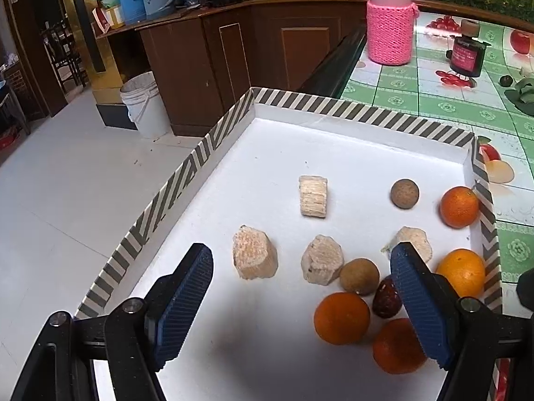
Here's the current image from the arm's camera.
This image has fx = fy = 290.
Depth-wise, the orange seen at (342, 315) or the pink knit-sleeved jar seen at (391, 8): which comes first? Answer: The orange.
